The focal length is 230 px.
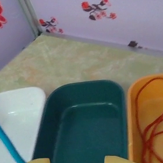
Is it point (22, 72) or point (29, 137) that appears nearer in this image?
point (29, 137)

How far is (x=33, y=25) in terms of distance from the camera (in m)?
0.86

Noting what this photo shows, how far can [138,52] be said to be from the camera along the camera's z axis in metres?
0.64

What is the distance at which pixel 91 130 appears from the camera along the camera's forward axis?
47.3 cm

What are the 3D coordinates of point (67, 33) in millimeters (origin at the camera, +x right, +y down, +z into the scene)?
(-52, -170, 810)

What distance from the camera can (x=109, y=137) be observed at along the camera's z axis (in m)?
0.45

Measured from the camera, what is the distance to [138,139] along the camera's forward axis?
1.383 feet

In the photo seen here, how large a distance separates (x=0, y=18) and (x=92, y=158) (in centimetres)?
58.0

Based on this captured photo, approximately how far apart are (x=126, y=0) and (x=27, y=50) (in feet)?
1.24

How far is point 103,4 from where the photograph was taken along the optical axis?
630 mm

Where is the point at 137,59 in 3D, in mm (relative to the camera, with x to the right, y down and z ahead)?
(145, -59, 600)

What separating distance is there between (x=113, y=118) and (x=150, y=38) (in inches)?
10.40

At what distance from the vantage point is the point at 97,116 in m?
0.49

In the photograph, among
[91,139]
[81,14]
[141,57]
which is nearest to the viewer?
[91,139]

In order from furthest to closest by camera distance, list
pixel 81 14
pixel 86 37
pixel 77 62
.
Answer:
1. pixel 86 37
2. pixel 81 14
3. pixel 77 62

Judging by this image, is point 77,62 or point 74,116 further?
point 77,62

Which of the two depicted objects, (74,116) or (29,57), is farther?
(29,57)

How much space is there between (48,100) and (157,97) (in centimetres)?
22.8

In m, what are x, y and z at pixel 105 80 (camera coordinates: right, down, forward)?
(0.050, -0.002, 0.476)

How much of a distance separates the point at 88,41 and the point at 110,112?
0.32m

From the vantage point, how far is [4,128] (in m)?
0.54

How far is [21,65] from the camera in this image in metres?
0.72
